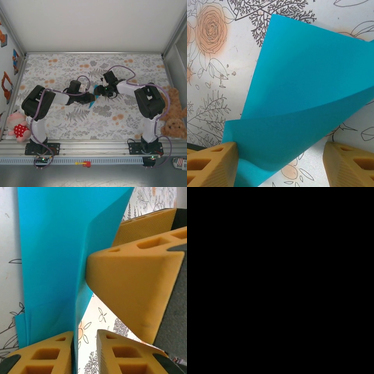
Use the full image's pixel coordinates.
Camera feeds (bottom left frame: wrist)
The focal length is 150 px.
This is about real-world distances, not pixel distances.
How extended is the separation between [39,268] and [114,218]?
0.049 meters

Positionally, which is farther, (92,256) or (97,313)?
(97,313)

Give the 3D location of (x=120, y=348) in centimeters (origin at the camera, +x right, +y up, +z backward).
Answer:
(1.3, -3.2, -7.2)

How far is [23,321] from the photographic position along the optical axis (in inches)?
2.94

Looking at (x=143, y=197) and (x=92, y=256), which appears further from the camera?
(x=143, y=197)

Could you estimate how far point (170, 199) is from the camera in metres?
0.410

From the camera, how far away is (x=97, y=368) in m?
0.137

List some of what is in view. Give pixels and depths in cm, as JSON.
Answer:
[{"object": "paper", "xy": [54, 257], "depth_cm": 8.0}]

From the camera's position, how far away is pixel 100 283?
0.067m

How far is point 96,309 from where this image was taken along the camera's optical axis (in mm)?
132

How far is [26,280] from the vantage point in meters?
0.074

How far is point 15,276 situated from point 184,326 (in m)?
0.072

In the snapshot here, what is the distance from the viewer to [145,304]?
51 mm

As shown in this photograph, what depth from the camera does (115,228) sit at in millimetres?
90

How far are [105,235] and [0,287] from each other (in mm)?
60

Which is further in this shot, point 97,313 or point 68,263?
point 97,313

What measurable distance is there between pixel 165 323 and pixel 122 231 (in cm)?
8.4

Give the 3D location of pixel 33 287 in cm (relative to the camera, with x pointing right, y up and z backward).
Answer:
(-3.1, -0.3, -7.7)
